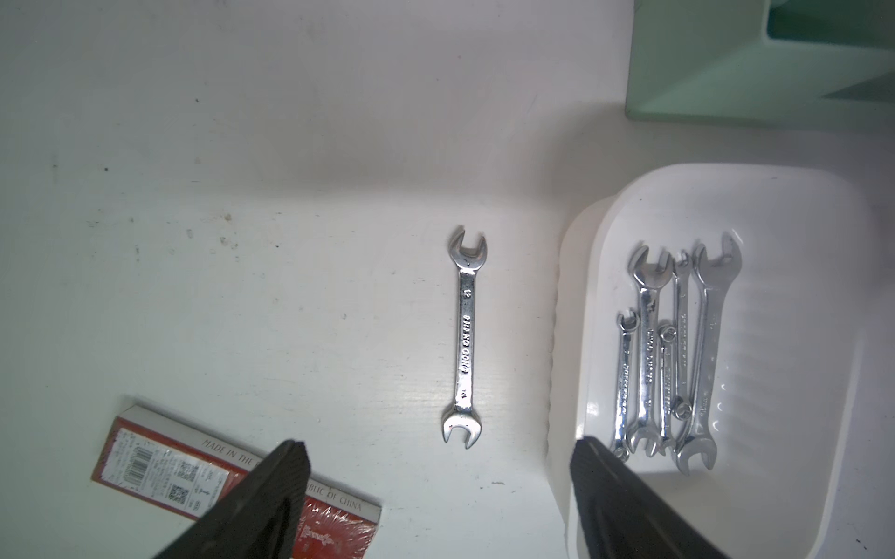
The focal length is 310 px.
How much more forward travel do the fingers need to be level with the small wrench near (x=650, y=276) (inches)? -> 5.6 in.
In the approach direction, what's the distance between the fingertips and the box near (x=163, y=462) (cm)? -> 7.3 cm.
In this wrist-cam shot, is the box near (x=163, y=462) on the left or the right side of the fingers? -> Left.
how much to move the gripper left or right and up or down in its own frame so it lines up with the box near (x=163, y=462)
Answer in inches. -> Left 7.5 in, down 4.5 in.
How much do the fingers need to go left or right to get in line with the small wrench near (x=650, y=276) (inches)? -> Right 6.0 in.
